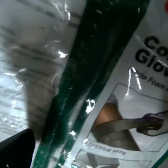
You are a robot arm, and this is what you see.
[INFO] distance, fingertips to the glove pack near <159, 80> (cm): 5
